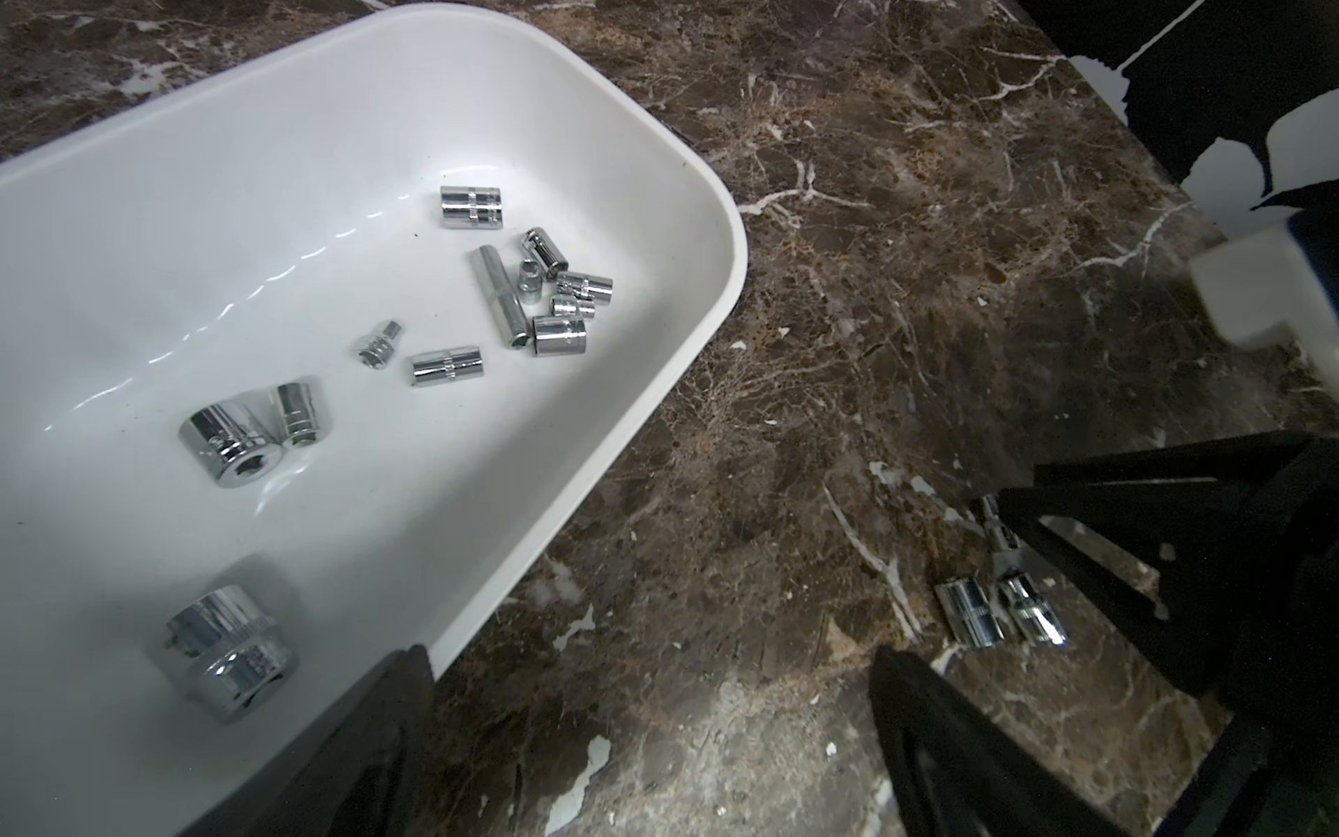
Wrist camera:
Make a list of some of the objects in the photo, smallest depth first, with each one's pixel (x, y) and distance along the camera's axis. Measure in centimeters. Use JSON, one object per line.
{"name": "silver metal socket", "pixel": [222, 651], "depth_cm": 13.0}
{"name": "silver metal socket", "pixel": [228, 441], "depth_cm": 15.3}
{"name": "silver metal socket", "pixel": [300, 426], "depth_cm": 16.5}
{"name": "silver metal socket", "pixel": [434, 367], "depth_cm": 18.4}
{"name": "silver metal socket", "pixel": [376, 349], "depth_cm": 18.6}
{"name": "white plastic tray", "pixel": [319, 206], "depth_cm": 18.7}
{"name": "silver metal socket", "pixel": [553, 335], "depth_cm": 19.8}
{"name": "silver metal socket", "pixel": [503, 301], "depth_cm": 20.3}
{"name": "silver metal socket", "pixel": [531, 275], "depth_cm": 20.4}
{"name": "silver metal socket", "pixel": [972, 621], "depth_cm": 20.9}
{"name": "silver metal socket", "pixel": [462, 207], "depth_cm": 21.0}
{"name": "silver metal socket", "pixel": [565, 305], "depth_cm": 21.0}
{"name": "silver metal socket", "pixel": [536, 242], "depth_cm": 21.4}
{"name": "silver metal socket", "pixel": [598, 289], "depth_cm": 21.7}

